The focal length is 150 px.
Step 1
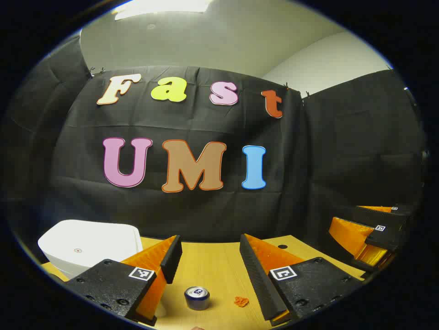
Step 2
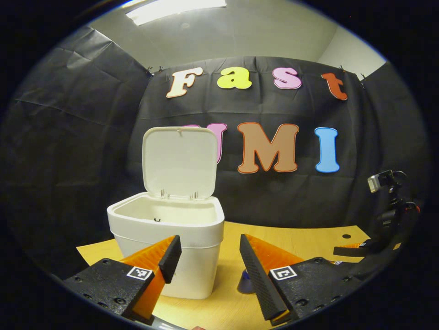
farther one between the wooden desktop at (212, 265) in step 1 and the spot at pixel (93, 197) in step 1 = spot at pixel (93, 197) in step 1
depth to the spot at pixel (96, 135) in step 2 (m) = 0.548
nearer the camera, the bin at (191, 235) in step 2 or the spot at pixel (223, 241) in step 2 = bin at (191, 235) in step 2
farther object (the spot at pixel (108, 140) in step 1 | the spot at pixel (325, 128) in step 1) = spot at pixel (325, 128) in step 1
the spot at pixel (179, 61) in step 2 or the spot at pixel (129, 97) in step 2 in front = spot at pixel (129, 97) in step 2
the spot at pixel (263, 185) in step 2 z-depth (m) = 0.710
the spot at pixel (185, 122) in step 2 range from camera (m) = 0.829
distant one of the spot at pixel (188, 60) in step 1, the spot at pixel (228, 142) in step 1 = spot at pixel (188, 60) in step 1
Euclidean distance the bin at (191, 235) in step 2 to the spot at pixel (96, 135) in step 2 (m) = 0.782
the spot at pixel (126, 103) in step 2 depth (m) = 0.740
